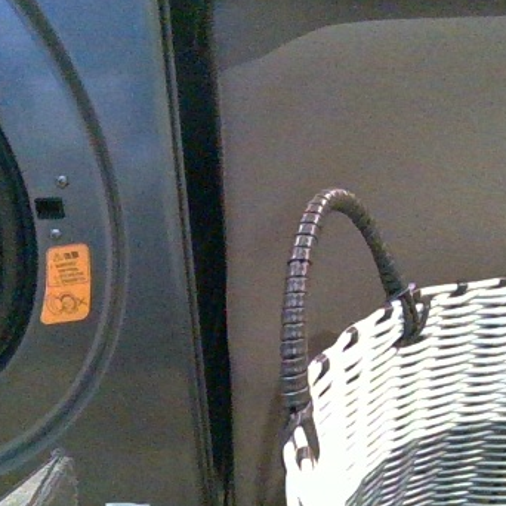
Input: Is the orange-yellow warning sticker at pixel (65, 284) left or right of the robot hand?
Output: left
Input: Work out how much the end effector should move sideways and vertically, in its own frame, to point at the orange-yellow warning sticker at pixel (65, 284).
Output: 0.146 metres to the left, 0.115 metres down
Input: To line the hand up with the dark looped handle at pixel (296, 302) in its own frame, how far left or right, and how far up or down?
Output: 0.009 metres to the right, 0.042 metres down
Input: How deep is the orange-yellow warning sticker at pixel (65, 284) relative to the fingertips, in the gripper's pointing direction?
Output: 0.310 metres
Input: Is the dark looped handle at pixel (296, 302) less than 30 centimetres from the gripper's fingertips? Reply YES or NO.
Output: YES
